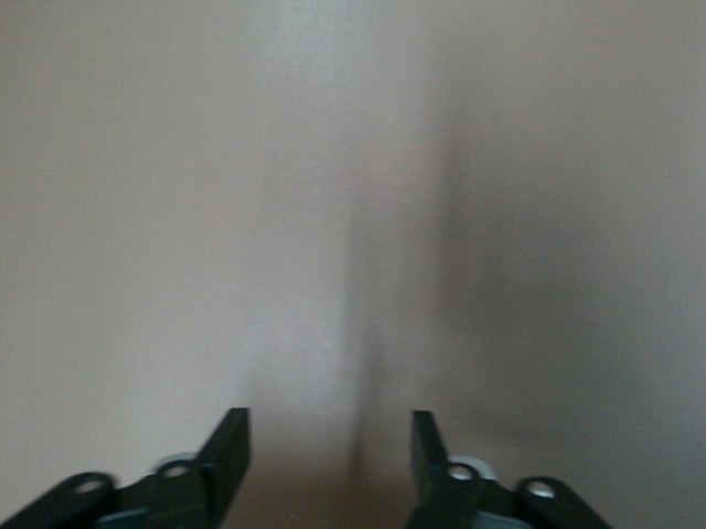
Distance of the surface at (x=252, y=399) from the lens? About 0.322 meters from the camera.
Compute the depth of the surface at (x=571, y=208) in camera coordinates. I'd estimate 0.324 meters.
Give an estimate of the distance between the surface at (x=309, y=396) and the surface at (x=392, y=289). Roughly 0.102 meters in a straight line.
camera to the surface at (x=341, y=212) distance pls Depth: 0.331 meters.
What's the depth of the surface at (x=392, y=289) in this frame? That's 0.325 meters.
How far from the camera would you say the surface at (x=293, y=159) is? Approximately 0.336 meters.
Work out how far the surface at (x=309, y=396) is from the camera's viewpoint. It's about 0.320 meters away.
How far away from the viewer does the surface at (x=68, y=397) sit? I'd say 0.328 meters.
